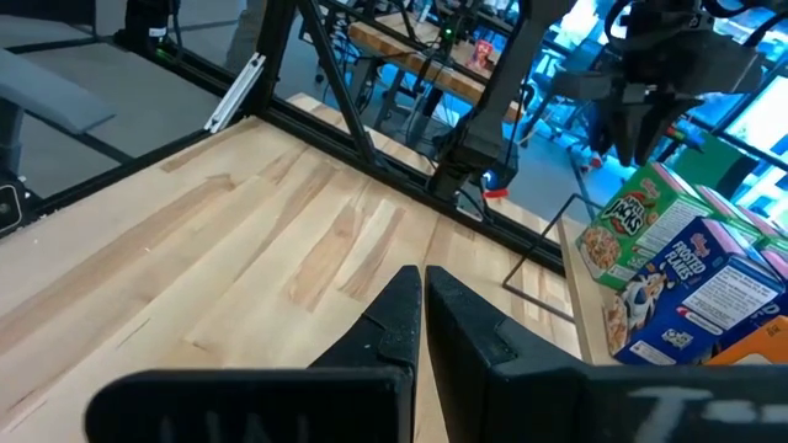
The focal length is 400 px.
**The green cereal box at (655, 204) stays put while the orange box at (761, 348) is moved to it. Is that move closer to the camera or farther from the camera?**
farther

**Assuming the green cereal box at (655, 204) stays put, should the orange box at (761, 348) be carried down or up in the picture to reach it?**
up

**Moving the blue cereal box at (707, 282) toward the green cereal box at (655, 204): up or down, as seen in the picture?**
up

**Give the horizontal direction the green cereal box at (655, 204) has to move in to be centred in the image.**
left

